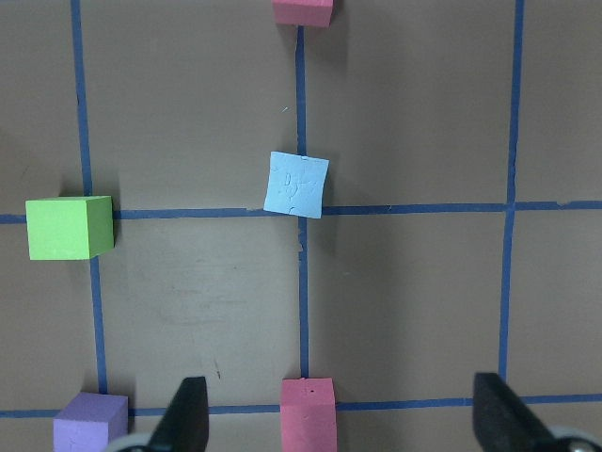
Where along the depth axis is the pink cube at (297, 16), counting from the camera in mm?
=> approx. 448 mm
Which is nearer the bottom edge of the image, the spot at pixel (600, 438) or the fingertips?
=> the spot at pixel (600, 438)
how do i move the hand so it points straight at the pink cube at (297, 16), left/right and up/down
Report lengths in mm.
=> left by 21 mm / up by 240 mm
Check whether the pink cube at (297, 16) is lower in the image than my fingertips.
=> no
